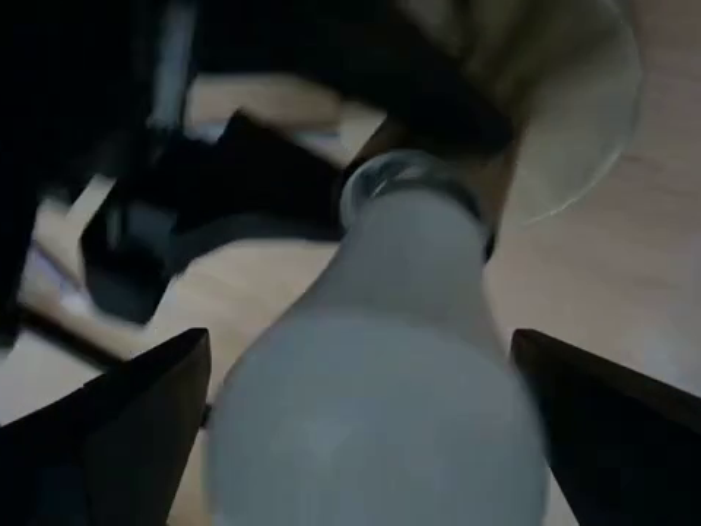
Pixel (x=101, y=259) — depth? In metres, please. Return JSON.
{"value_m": 0.140}
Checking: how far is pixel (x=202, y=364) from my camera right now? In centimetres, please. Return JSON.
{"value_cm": 9.8}
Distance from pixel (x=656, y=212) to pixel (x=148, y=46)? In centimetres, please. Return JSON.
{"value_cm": 16.8}
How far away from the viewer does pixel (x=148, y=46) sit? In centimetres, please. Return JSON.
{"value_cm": 9.8}
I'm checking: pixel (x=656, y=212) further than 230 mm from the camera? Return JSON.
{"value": false}
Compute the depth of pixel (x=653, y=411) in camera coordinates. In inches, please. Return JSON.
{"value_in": 2.8}
